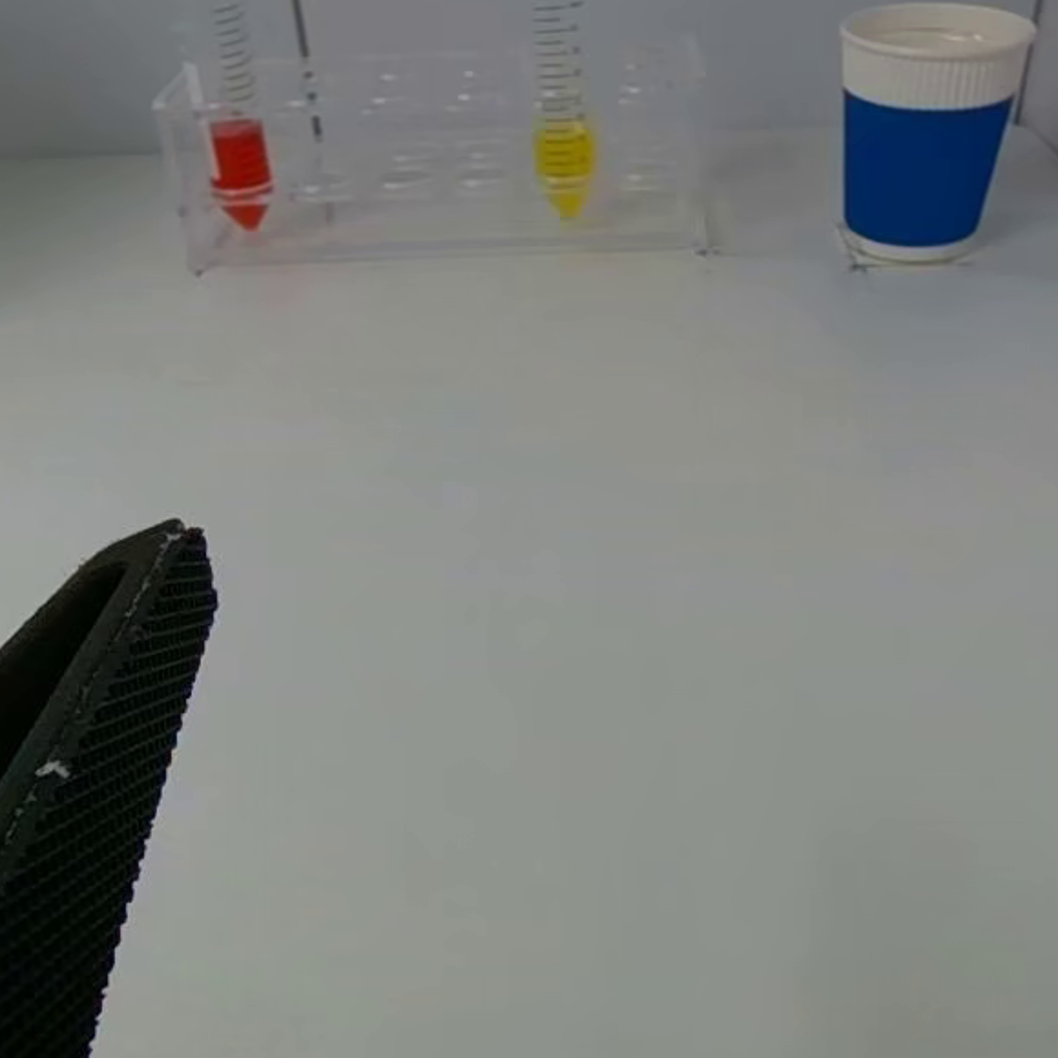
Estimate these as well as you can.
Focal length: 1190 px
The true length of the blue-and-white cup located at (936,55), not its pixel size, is 11.0 centimeters.
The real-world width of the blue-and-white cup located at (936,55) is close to 6.3 centimeters.
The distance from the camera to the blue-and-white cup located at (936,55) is 45.5 centimeters.
